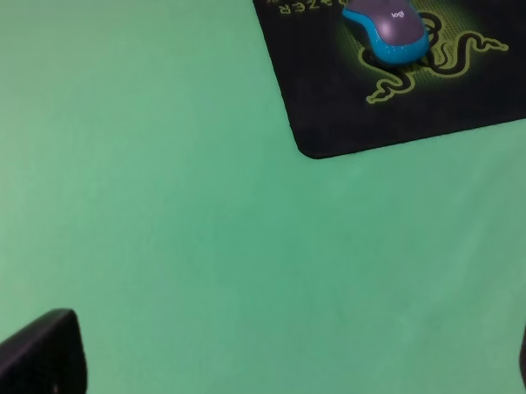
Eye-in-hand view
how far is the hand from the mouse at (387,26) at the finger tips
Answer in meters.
0.417
